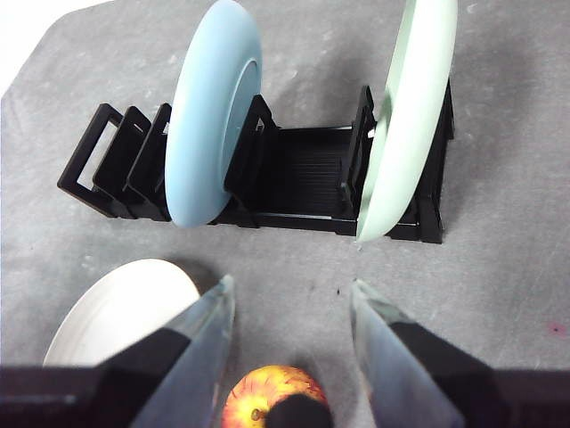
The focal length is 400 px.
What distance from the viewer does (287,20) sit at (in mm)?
559

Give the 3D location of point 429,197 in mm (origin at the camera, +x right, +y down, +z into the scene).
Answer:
(94, -10, 275)

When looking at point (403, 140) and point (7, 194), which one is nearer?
point (403, 140)

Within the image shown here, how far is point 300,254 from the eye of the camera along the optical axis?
38.1 cm

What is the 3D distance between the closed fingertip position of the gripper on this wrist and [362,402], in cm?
21.3

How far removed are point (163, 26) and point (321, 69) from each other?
353 mm

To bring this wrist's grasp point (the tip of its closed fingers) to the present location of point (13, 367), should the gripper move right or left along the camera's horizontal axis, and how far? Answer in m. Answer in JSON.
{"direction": "left", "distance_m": 0.040}

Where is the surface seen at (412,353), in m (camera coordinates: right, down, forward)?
(0.025, 0.030, 0.085)

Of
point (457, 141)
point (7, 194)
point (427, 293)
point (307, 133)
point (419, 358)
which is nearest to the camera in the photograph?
point (419, 358)

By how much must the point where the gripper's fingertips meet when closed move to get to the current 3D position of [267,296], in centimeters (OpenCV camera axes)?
(-2.3, 5.2, 24.1)

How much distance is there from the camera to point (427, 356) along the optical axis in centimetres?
8.4

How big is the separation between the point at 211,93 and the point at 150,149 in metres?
0.18

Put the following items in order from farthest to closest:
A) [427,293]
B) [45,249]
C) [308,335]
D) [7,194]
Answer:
[7,194], [45,249], [308,335], [427,293]

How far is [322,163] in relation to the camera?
1.365 ft

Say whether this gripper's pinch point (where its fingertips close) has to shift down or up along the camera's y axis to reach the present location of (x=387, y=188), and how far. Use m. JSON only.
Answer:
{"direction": "up", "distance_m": 0.039}

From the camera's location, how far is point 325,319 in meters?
0.34

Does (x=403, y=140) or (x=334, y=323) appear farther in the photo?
(x=334, y=323)

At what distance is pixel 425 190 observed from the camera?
0.900ft

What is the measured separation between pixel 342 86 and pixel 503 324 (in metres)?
0.30

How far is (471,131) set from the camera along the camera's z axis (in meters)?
0.37

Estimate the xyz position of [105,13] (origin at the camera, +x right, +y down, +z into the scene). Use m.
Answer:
(-0.370, -0.394, 0.799)

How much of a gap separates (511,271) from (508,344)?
5.4 centimetres

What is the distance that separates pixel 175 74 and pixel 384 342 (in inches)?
23.35

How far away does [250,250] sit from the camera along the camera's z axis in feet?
1.33

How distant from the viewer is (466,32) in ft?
1.40

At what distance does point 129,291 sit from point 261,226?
16.1 centimetres

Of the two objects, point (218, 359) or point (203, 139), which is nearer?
point (218, 359)
